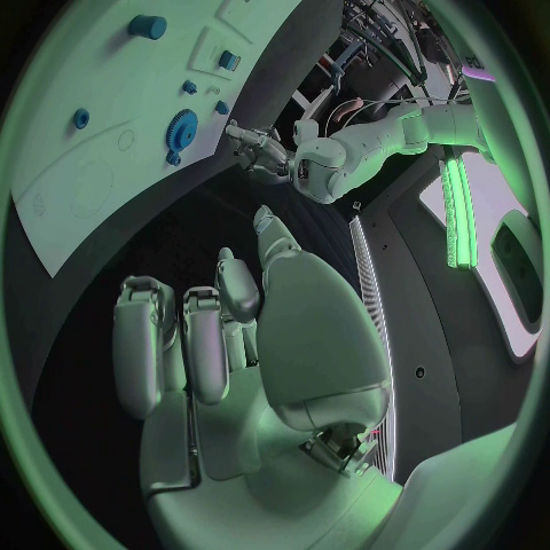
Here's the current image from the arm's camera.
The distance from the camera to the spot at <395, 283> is four feet.
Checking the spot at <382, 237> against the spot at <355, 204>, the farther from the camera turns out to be the spot at <355, 204>.
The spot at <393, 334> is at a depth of four feet.
